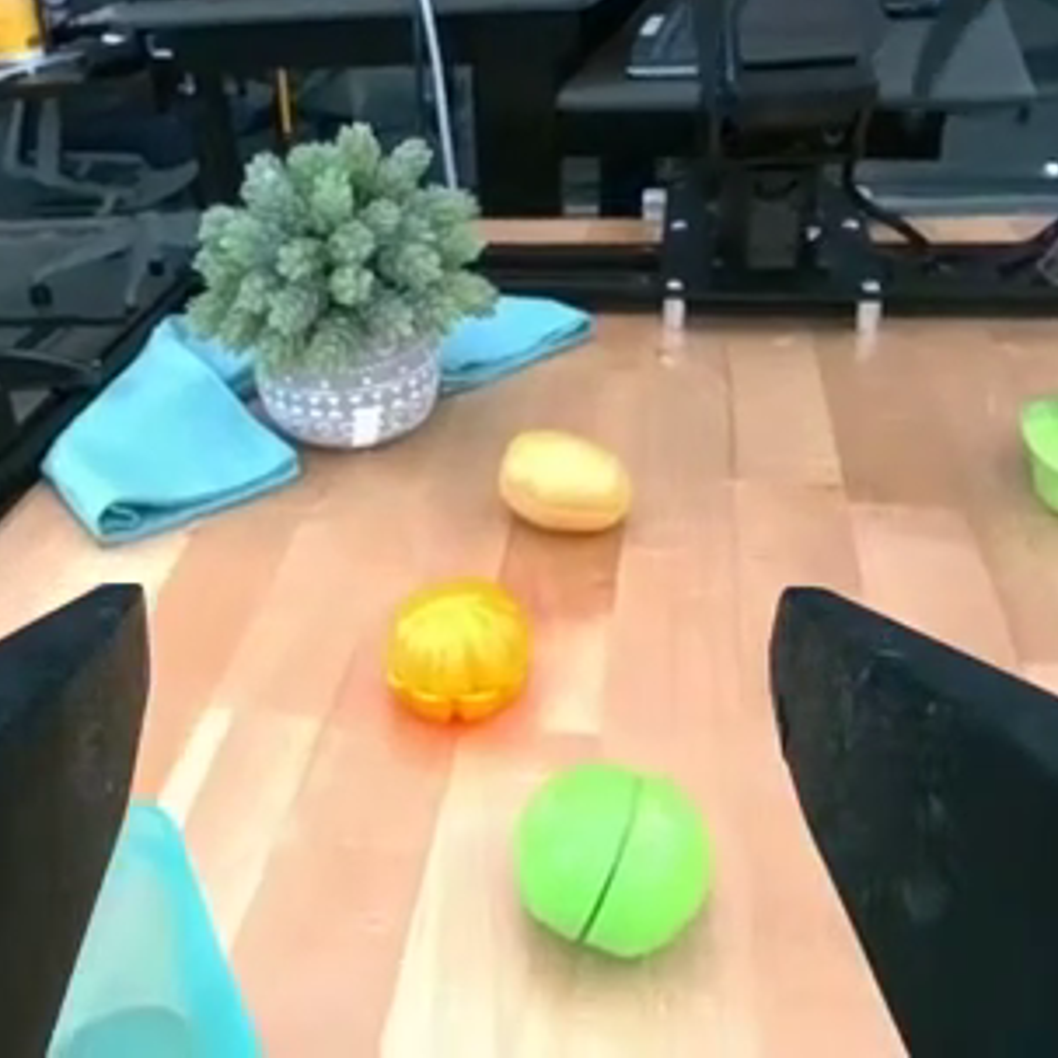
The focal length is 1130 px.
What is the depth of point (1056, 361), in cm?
57.5
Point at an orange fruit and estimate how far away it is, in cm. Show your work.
Position in the image: (455, 651)
Endpoints: (385, 651), (532, 651)
Apparent size = 532 - 385 = 147 px
Physical size: about 5.0 cm
Distance = focal length * physical size / apparent size = 1130 * 5.0 / 147 = 38.4 cm
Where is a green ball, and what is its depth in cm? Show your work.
Position in the image: (616, 857)
Endpoints: (516, 836), (709, 884)
Apparent size = sqrt((709 - 516)^2 + (884 - 836)^2) = 199 px
Physical size: about 5.1 cm
Distance = focal length * physical size / apparent size = 1130 * 5.1 / 199 = 29.0 cm
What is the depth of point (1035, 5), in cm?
316.1
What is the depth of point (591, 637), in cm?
42.2
